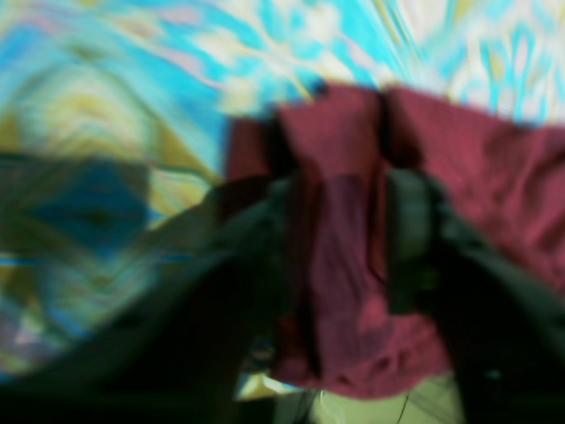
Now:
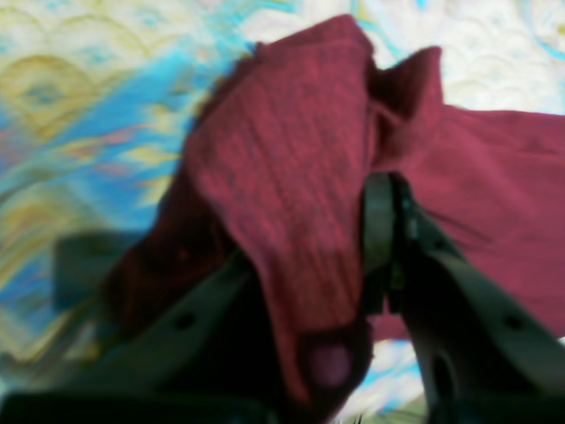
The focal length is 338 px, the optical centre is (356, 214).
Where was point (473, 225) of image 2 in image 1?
out of view
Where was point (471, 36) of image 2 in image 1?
out of view
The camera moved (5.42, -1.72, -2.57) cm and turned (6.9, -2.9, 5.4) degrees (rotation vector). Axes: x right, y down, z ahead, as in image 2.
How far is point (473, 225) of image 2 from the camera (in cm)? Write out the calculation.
Match in image 1: out of view, so can't triangulate
Depth by eye ≈ 21.0 cm
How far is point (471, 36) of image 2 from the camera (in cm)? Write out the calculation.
Match in image 1: out of view, so can't triangulate
Depth by eye ≈ 22.1 cm
